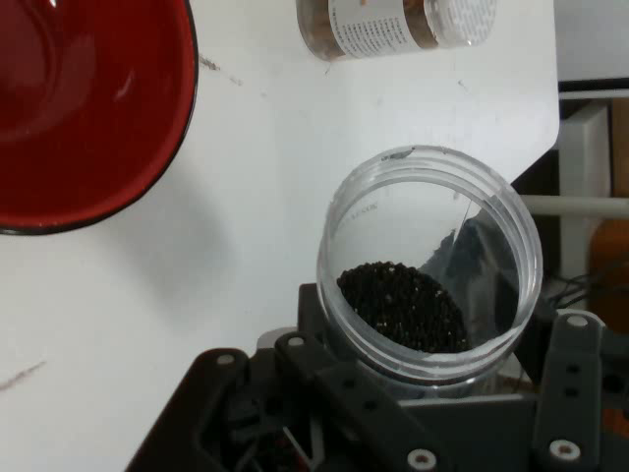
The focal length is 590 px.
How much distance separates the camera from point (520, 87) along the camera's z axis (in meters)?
0.712

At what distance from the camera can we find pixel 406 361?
0.160 metres

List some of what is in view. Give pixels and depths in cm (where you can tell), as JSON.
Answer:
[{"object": "brown spice jar", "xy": [393, 25], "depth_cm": 37.5}, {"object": "dark grains", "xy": [403, 305]}, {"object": "red bowl", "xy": [87, 108], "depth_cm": 29.2}]

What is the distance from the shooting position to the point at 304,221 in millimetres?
446

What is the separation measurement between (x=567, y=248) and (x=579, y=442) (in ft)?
4.253

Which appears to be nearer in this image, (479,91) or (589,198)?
(479,91)

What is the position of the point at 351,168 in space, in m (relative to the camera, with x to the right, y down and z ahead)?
(0.029, -0.055, 0.483)

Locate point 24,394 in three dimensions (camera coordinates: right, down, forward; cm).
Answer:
(-14.7, 8.1, 30.3)

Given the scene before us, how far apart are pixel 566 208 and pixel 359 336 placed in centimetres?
113.9

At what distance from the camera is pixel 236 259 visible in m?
0.399

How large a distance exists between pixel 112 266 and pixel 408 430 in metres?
0.267

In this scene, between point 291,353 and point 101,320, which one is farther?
point 101,320

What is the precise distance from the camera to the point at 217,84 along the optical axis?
372mm

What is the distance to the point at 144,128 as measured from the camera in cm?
28.3

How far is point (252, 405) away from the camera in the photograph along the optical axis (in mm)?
132

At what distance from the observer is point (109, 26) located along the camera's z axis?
0.941ft

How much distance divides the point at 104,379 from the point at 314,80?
24.9 centimetres

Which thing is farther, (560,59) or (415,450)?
(560,59)
